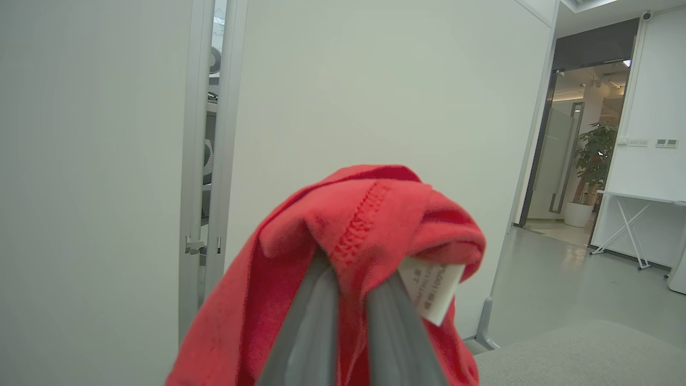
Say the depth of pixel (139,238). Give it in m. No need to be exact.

About 0.47 m.

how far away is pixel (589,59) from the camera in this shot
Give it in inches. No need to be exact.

About 120 in.

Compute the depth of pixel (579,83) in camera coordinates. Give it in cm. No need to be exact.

About 345 cm.

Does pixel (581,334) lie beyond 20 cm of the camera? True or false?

True.

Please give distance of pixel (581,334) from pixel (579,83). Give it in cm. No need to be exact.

About 436 cm.

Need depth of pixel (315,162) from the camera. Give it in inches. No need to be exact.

About 23 in.

